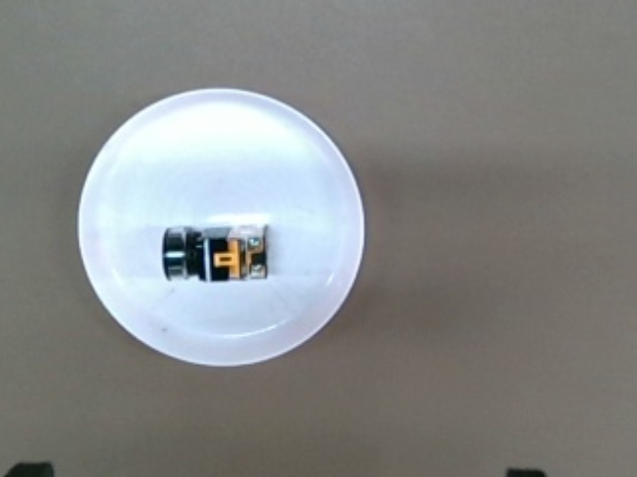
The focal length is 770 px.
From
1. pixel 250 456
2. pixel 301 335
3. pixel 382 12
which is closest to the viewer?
pixel 382 12

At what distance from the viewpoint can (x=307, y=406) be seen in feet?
1.798

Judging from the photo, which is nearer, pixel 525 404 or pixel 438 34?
pixel 438 34

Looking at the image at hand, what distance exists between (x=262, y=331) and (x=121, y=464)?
0.143 m

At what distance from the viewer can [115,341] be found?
20.98 inches

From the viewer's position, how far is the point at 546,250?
52.8 centimetres

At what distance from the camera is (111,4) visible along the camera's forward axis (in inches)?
18.98

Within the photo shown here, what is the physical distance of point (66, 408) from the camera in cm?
54.3

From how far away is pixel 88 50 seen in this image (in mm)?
488

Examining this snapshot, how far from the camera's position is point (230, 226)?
511mm

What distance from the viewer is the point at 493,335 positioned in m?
0.540

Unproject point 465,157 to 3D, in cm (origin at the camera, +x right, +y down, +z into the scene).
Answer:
(9.9, -5.5, 51.1)

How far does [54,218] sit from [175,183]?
0.280ft

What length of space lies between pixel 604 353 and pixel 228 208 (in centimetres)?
28.5

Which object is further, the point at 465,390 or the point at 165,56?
the point at 465,390

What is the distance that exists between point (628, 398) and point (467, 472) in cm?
12.8

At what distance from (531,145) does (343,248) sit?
144mm

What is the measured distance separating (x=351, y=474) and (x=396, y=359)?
0.305ft

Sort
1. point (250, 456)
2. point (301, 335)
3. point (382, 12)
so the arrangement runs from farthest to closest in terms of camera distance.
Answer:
point (250, 456) → point (301, 335) → point (382, 12)

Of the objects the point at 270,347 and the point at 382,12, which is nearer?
the point at 382,12

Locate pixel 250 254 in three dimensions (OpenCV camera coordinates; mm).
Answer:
(-43, 10, 489)

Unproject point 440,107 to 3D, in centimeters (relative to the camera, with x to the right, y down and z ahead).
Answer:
(8.1, -8.7, 50.3)

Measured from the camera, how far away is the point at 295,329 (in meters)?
0.521
